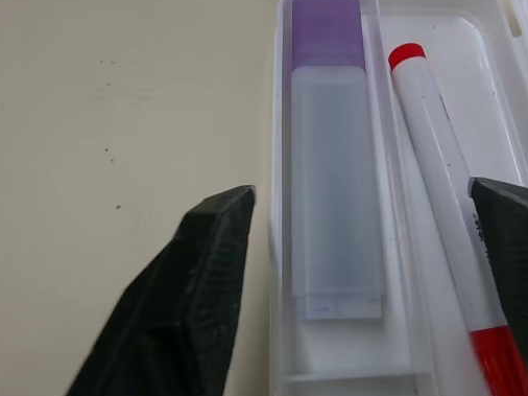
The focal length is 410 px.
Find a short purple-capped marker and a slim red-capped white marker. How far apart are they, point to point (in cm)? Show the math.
Short purple-capped marker: at (332, 183), depth ≈ 12.3 cm
Slim red-capped white marker: at (444, 164), depth ≈ 12.6 cm
Offset in the image plane ≈ 3.5 cm
Depth offset = 12.6 - 12.3 = 0.3 cm
Total distance = √(offset in the image plane² + depth offset²) = √(3.5² + 0.3²) = 3.5 cm
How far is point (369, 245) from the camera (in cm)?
11.6
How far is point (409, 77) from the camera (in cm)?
14.2
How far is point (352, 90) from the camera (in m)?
0.140
